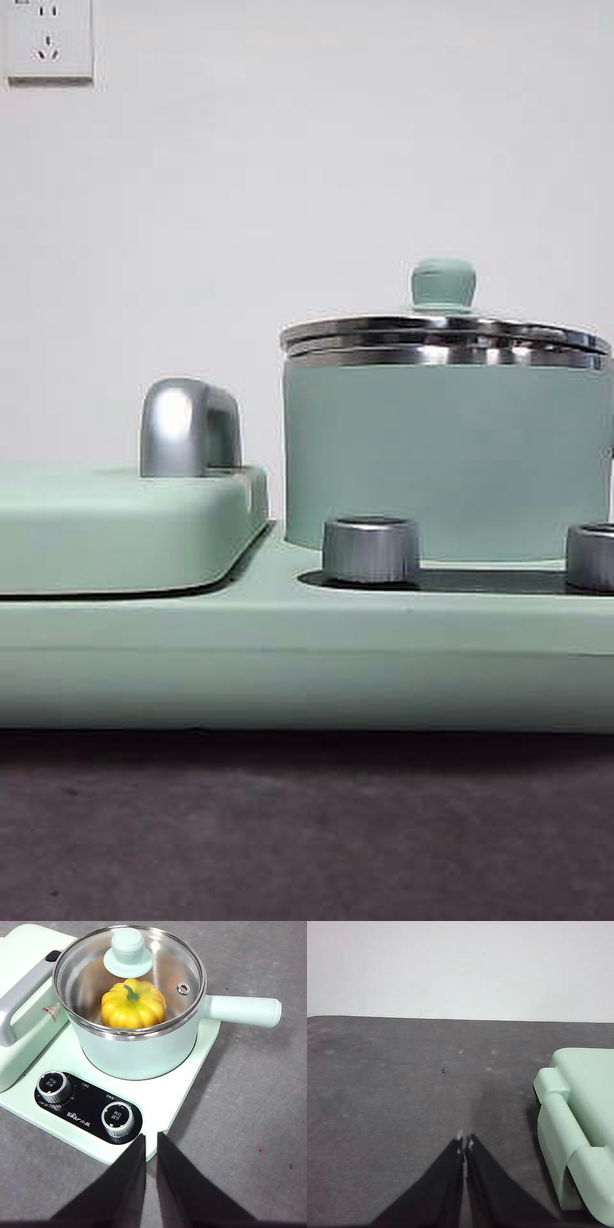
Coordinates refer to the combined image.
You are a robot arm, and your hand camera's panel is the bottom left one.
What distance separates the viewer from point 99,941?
0.333 metres

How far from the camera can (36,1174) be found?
0.346 meters

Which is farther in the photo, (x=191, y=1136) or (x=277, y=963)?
(x=277, y=963)

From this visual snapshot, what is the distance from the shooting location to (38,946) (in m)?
0.422

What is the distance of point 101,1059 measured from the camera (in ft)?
1.059

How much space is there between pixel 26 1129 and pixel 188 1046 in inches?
9.22

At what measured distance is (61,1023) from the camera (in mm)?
375

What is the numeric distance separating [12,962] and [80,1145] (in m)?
0.278

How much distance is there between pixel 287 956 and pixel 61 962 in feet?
1.369

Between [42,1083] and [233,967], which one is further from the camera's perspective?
[233,967]

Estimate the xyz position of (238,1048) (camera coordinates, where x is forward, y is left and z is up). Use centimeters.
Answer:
(43.0, -12.7, 3.9)

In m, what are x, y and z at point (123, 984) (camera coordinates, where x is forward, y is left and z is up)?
(0.353, 0.037, 0.110)

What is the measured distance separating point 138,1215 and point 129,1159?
21mm

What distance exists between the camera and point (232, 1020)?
0.324 meters

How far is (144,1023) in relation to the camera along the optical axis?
0.332 meters

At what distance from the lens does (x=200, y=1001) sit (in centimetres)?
29.2

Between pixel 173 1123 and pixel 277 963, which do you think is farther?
pixel 277 963

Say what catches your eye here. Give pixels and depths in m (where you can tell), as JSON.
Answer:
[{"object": "pumpkin", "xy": [133, 1004], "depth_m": 0.335}, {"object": "glass lid", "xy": [129, 959]}, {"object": "steamer", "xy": [139, 1049], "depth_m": 0.288}]
